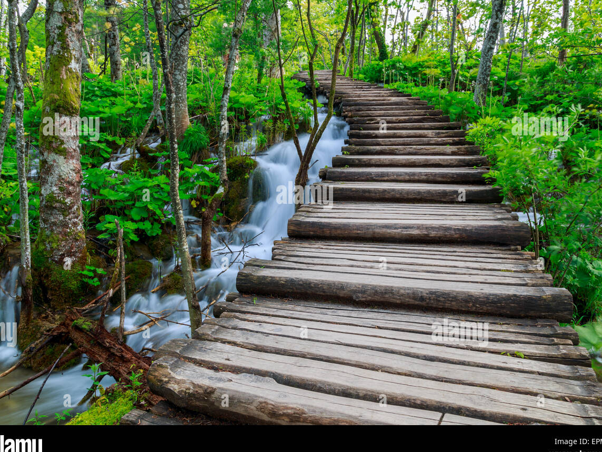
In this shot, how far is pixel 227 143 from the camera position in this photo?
22.2 feet

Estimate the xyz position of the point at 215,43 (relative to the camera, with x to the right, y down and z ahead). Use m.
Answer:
(-2.27, -4.83, 8.31)

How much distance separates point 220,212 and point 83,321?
338 cm

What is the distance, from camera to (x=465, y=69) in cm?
1024

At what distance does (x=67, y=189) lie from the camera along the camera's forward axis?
406 cm

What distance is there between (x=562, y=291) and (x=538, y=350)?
684 millimetres

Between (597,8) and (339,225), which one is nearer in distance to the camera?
(339,225)

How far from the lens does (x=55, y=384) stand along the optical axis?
364 cm

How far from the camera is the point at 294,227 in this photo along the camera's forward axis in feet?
13.9

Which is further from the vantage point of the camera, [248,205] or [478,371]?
[248,205]

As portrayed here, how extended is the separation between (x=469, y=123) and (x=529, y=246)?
385 cm

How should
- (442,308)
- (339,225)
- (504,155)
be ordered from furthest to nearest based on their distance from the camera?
(339,225), (504,155), (442,308)

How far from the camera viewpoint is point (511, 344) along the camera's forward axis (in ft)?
7.59

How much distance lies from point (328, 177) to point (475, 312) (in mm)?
3650

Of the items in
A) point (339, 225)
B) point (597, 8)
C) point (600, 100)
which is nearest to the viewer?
point (339, 225)

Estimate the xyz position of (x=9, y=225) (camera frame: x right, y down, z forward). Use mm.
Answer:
(-4498, -8, 4931)

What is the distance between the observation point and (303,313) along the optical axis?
9.41 feet

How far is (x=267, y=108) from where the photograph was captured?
7.51 metres

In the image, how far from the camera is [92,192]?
5456 millimetres

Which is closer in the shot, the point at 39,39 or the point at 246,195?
the point at 246,195

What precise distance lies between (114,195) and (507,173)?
530 cm

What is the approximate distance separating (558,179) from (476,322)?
1790 mm

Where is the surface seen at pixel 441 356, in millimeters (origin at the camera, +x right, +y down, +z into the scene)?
(977, 904, 2201)
